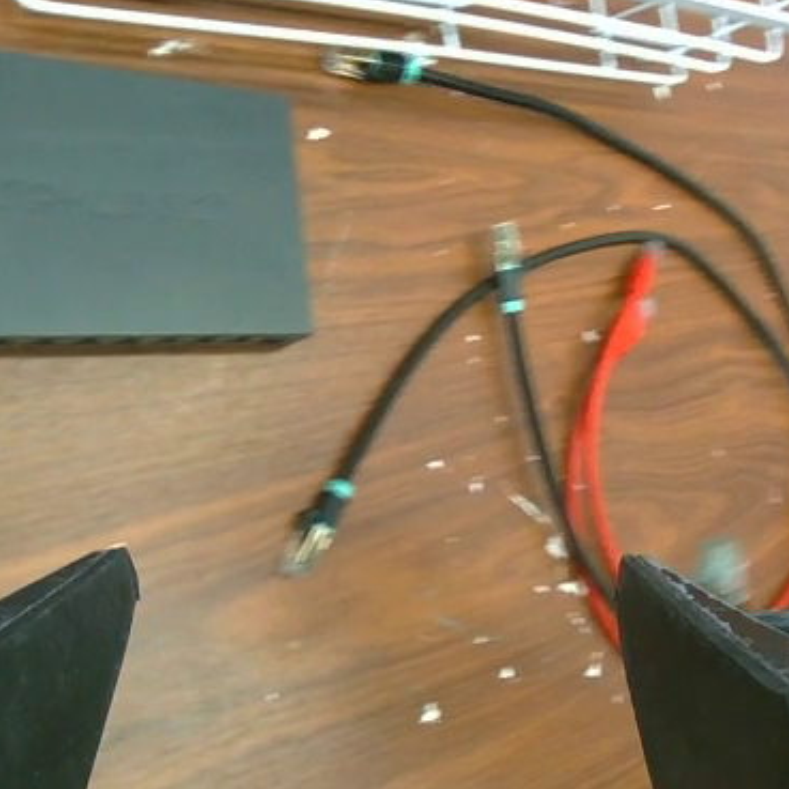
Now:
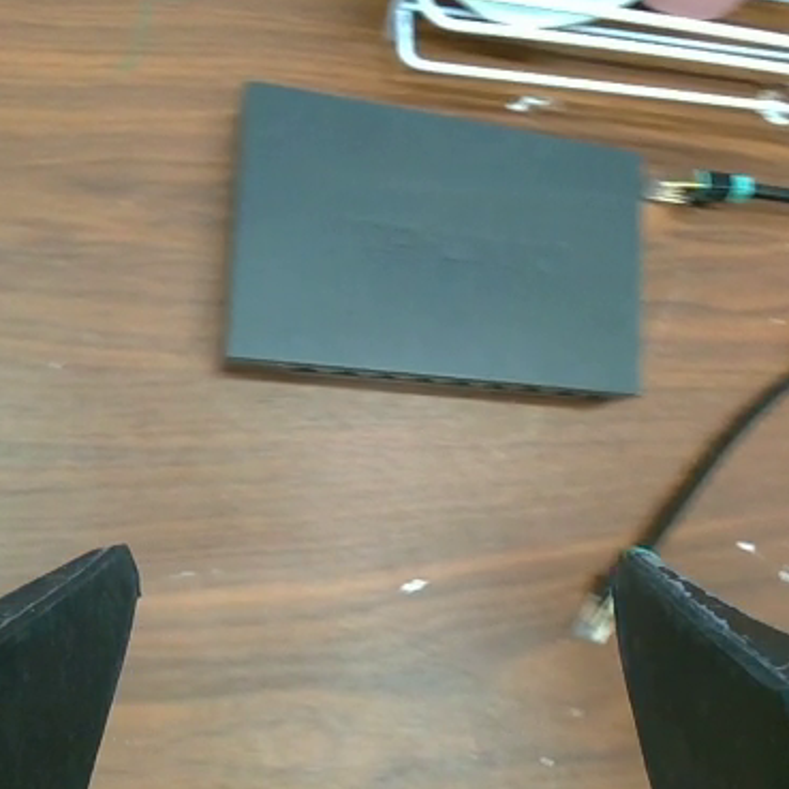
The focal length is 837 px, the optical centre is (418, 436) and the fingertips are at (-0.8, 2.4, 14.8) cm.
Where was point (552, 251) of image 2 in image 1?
[210, 199]
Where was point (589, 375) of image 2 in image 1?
[264, 319]
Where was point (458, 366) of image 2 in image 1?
[126, 323]
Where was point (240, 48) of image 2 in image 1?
out of view
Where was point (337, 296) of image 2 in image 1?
out of view
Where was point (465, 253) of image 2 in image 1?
[115, 207]
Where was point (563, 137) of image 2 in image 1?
[209, 82]
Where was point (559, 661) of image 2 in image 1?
[272, 600]
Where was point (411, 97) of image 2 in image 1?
[36, 41]
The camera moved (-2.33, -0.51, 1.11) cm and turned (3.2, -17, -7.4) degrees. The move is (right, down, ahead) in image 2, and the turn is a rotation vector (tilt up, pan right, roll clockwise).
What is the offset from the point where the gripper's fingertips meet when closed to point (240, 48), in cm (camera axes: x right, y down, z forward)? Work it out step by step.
Same point in image 1: out of view, so can't triangulate
Estimated depth ≈ 31.6 cm
Right of the camera ≈ -6.8 cm
Down from the camera ≈ -14.8 cm
Offset = (right, down, depth) − fingertips = (-6.8, -14.8, 31.6) − (-0.8, 2.4, 14.8) = (-6.0, -17.2, 16.8) cm
Would closing now pinch that exact spot? no
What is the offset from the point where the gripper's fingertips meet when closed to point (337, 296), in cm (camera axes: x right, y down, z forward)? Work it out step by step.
Same point in image 1: out of view, so can't triangulate
Estimated depth ≈ 29.3 cm
Right of the camera = (x − centre x) × depth ÷ focal length = (337 − 418) × 29.3 ÷ 837 = -2.8 cm
Down from the camera = (y − centre y) × depth ÷ focal length = (296 − 436) × 29.3 ÷ 837 = -4.9 cm
Offset = (right, down, depth) − fingertips = (-2.8, -4.9, 29.3) − (-0.8, 2.4, 14.8) = (-2.0, -7.3, 14.5) cm
Would closing now pinch that exact spot? no
